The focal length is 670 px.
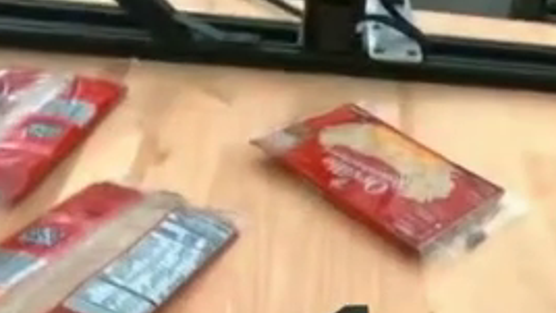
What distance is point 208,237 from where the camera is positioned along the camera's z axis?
419mm

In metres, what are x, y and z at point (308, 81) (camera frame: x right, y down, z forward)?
(0.029, -0.066, 0.613)

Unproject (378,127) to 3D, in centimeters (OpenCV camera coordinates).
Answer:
(7.9, -2.3, 52.4)

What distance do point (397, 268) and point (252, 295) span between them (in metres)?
0.090

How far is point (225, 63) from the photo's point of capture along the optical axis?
0.631 meters

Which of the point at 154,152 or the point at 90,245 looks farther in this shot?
the point at 154,152

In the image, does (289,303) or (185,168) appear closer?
(289,303)

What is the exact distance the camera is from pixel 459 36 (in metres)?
0.664

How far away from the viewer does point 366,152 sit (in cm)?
49.4

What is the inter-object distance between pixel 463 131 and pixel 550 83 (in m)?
0.134

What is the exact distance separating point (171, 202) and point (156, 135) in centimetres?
9.9

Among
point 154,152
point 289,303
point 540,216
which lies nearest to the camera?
point 289,303

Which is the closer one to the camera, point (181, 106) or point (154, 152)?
point (154, 152)

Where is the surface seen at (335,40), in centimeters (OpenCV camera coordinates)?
(5.4, -10.4, 61.9)

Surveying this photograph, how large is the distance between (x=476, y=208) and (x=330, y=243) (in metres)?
0.104

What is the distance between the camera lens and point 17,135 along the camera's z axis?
500mm

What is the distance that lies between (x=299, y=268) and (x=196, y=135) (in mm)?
166

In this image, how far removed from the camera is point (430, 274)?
0.405 metres

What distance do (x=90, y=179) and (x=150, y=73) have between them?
15.8 cm

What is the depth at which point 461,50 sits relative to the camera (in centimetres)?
64.8

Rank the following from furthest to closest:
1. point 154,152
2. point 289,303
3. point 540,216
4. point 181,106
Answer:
point 181,106 → point 154,152 → point 540,216 → point 289,303

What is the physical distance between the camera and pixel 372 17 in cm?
63.0

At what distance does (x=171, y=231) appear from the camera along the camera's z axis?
41.9cm
